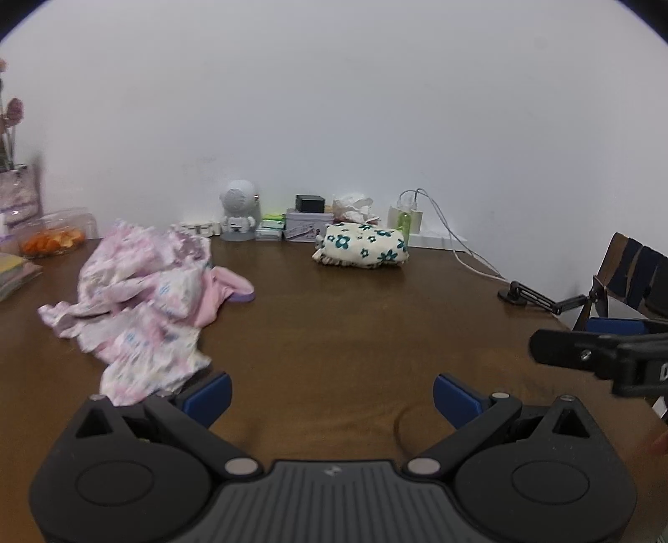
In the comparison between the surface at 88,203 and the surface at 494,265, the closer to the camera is the surface at 88,203.
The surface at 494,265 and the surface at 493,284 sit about 32.6 cm from each other.
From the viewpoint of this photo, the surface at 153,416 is 7.4 cm away.
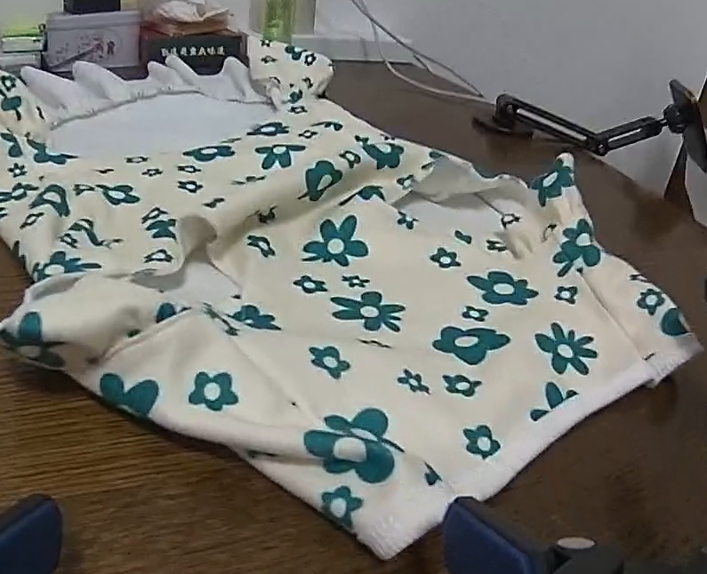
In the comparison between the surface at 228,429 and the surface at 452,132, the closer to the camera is the surface at 228,429.
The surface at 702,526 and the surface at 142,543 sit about 19.6 cm from each other.
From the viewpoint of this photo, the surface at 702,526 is 20.9 cm away.
